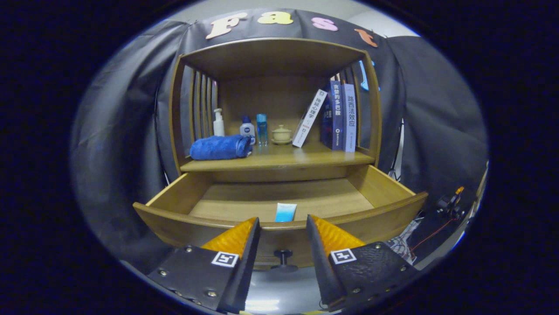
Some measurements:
Measured from the camera, the rolled blue towel seen at (x=220, y=147) is 35.2 centimetres away.
Taking depth into account, the countertop seen at (x=279, y=159) and the white pump bottle seen at (x=218, y=122) are 34.2 centimetres apart.
For the white pump bottle seen at (x=218, y=122) versus pixel (x=241, y=239), the deeper object is the white pump bottle seen at (x=218, y=122).
The countertop seen at (x=279, y=159) has a depth from the camera of 35.0 centimetres.
